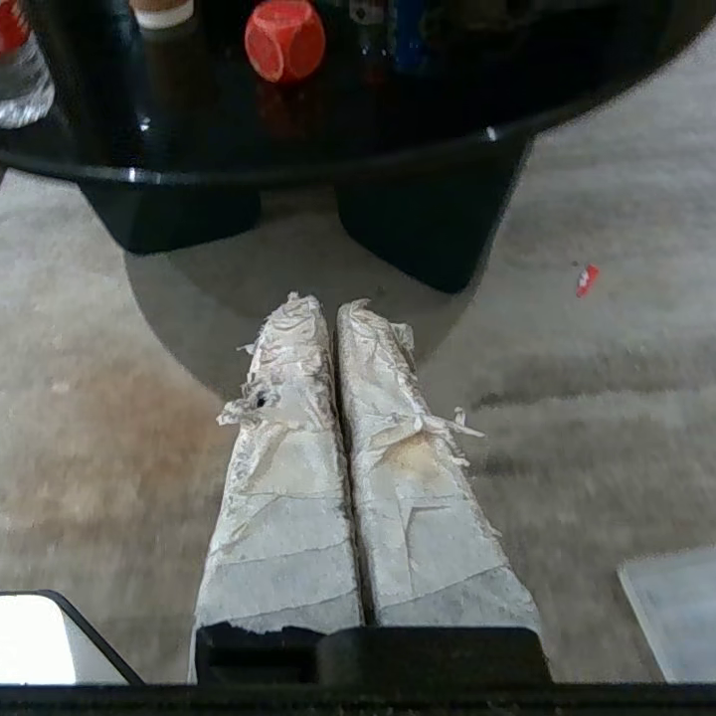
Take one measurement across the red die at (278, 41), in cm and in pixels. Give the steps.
True size ≈ 6.6 cm
Endpoints: (245, 41), (324, 41)
Size in pixels = 324 − 245 = 79 px
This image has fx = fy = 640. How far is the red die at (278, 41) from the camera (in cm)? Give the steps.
Depth = focal length × true size / size in pixels = 640 × 6.6 / 79 = 53.5 cm
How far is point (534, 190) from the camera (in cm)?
106.8
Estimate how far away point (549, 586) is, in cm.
68.6
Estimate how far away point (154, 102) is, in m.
0.545
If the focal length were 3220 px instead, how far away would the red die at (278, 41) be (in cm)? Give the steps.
Depth = focal length × true size / size in pixels = 3220 × 6.6 / 79 = 269.0 cm
